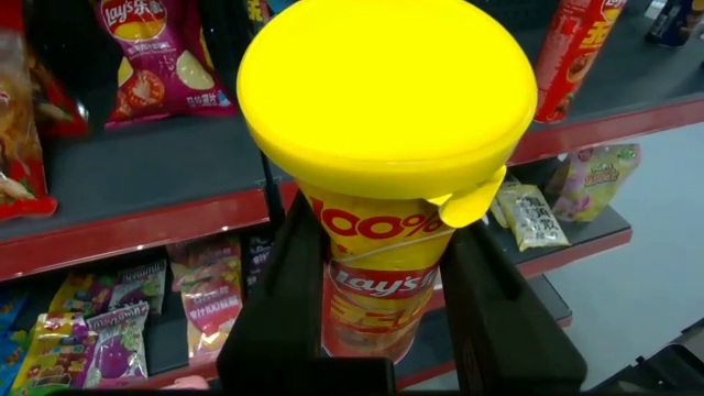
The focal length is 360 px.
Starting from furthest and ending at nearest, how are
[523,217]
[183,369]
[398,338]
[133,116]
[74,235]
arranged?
1. [523,217]
2. [183,369]
3. [133,116]
4. [74,235]
5. [398,338]

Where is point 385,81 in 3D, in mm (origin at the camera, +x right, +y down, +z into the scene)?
(6, -24, 68)

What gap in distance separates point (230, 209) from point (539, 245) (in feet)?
2.485

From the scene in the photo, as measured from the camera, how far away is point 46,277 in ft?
2.524

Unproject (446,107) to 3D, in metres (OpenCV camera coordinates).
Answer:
(0.017, -0.018, 0.066)

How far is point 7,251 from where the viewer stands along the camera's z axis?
34.8cm

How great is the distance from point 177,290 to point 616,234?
3.563ft

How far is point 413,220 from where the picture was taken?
78 millimetres

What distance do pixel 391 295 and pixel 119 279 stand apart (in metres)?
0.855

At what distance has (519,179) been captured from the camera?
1014mm

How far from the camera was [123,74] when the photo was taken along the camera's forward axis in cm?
46.1

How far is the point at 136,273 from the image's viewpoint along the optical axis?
0.779m

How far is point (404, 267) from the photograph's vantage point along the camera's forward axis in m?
0.094

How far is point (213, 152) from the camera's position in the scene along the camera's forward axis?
1.447 ft

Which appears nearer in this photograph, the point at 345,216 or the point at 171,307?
the point at 345,216

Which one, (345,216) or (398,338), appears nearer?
(345,216)

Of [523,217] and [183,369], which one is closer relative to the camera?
[183,369]

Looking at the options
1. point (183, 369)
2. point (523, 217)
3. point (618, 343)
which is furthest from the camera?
point (618, 343)

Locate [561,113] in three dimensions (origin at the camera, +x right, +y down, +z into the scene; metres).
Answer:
(0.290, -0.129, 0.494)

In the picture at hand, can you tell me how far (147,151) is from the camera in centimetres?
44.2

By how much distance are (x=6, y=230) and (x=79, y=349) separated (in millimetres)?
435

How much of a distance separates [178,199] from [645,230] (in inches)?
76.26

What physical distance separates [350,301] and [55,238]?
0.386 m
